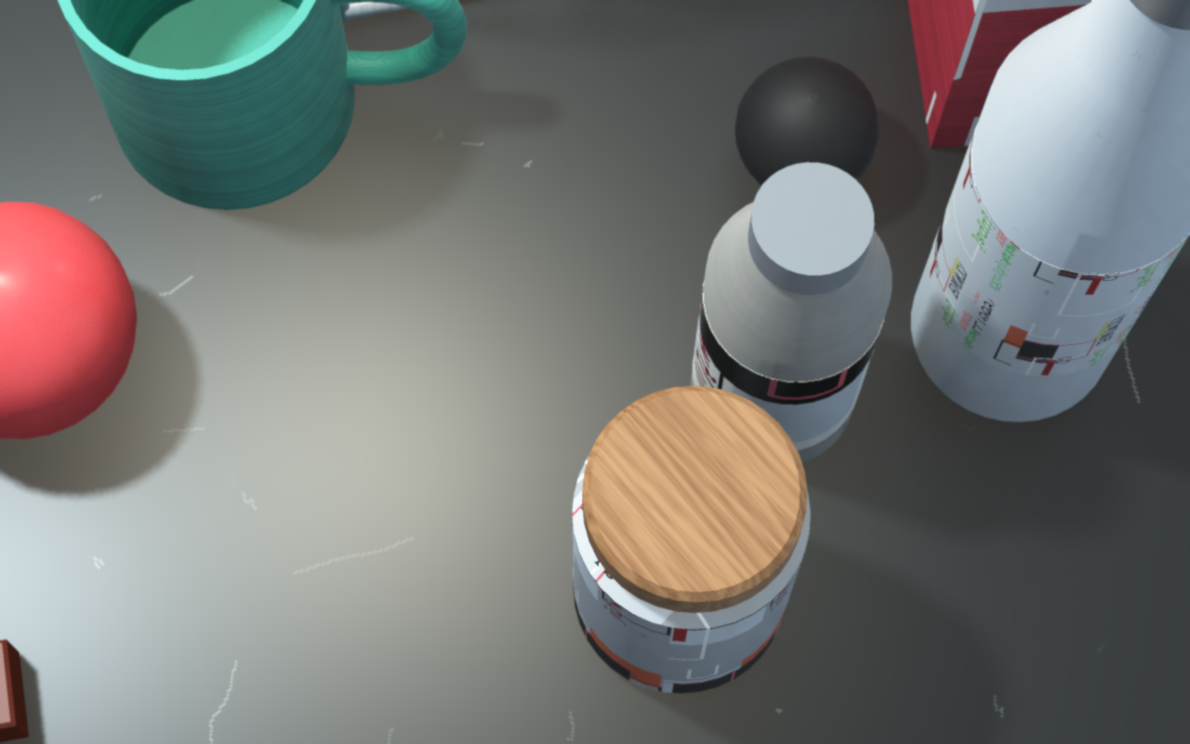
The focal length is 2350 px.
the jar located at 687,538 distance from viewpoint = 571 mm.
the spot at 574,482 distance from the spot at 65,404 = 146 mm.
the bottle located at 796,302 distance to camera = 586 mm.
d(the bottle located at 796,302, the ball located at 807,119) = 106 mm.
